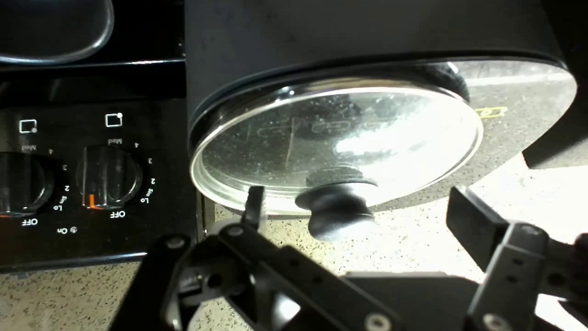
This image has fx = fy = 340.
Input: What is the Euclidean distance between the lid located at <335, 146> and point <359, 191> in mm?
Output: 38 millimetres
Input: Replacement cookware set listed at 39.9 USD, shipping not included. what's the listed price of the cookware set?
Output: 39.9 USD
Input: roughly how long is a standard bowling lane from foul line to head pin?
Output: 60 feet (about 18.3 m)
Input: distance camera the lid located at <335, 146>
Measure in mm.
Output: 204 millimetres
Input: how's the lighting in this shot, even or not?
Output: It's uneven, with bright, washed-out patches at the lower right and dark areas around the stove.
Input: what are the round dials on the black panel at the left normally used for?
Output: They're turned to set the heat of the stove burners or switch them off.
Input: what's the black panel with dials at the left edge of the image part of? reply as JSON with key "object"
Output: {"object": "stove"}
